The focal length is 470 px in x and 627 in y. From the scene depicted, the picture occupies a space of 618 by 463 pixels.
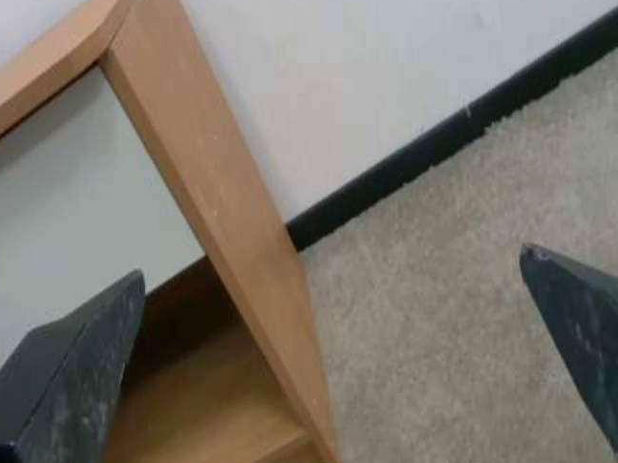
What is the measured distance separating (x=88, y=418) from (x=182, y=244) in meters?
0.317

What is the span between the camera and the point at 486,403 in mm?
521

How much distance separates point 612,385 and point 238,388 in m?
0.565

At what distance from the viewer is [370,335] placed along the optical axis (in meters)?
0.649

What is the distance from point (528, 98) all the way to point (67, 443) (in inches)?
32.24

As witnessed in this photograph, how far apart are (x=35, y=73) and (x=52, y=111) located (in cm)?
2.2

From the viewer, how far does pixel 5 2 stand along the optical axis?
1.954ft

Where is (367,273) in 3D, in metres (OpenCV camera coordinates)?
(0.089, 0.048, 0.719)

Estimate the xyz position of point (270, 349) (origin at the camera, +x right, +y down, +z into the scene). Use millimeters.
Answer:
(-38, 87, 457)

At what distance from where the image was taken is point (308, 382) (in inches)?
21.25

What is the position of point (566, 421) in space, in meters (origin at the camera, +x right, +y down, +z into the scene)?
(0.260, 0.144, 0.473)

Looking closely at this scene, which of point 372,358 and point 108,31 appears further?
point 372,358

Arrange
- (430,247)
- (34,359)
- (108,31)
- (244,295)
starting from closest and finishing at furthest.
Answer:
(34,359) → (108,31) → (244,295) → (430,247)

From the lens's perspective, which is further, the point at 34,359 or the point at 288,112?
the point at 288,112

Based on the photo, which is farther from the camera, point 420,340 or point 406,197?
point 406,197

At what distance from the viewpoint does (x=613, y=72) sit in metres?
0.726

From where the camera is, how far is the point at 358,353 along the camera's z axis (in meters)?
0.640

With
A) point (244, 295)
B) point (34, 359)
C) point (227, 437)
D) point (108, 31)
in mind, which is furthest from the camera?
point (227, 437)

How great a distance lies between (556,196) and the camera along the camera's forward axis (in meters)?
0.644

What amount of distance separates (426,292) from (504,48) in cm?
32.7

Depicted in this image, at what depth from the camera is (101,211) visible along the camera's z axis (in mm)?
378

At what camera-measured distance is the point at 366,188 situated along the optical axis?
31.13 inches

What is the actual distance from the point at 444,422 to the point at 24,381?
0.514 metres
